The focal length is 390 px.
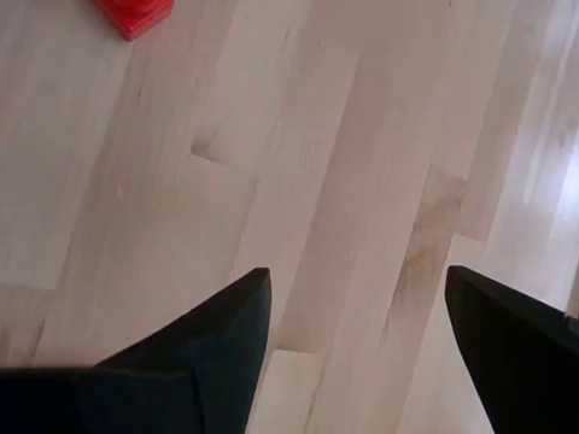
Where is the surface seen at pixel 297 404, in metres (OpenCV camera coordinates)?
(0.006, 0.141, 0.295)

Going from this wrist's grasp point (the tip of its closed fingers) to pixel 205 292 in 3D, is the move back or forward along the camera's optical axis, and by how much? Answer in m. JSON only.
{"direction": "forward", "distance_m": 0.152}

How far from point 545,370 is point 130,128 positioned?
0.23 meters

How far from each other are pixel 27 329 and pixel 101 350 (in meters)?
0.04

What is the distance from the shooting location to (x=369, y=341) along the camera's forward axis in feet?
1.04

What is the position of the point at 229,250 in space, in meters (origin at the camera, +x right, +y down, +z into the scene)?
(-0.039, 0.022, 0.264)

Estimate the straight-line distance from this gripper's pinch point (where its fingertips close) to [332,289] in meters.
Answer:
0.19

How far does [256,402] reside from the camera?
0.927ft

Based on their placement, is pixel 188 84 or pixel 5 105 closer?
pixel 5 105

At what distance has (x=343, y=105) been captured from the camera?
28.7 centimetres

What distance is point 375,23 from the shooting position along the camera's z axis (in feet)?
0.96

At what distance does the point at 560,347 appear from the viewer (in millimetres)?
61

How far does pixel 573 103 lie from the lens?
1.296 ft

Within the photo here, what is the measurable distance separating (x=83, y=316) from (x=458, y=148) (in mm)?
309

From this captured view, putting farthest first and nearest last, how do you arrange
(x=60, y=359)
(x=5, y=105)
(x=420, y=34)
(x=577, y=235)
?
(x=577, y=235), (x=420, y=34), (x=60, y=359), (x=5, y=105)

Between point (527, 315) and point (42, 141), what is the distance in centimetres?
23.8

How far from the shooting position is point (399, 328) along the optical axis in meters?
0.33

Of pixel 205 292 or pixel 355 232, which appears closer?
pixel 205 292

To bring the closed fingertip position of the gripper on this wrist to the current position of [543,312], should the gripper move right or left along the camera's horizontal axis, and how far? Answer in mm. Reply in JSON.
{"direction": "right", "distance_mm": 29}

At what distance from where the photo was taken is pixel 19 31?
211 millimetres

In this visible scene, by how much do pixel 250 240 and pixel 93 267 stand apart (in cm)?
9.4

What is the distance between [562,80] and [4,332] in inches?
20.06

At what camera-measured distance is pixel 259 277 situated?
9.8 cm

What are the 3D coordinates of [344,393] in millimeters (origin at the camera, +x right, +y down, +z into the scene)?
(44, 142, 311)

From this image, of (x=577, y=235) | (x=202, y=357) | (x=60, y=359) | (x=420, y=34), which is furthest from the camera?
(x=577, y=235)

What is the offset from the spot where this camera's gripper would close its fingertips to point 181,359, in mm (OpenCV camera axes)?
(-35, 3, -48)

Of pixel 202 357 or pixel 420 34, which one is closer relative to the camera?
pixel 202 357
